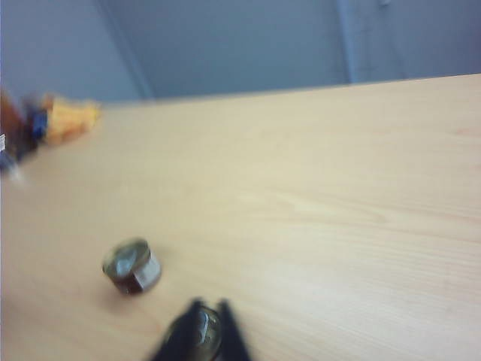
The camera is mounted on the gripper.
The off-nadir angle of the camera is 58°.
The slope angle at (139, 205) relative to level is 0°.
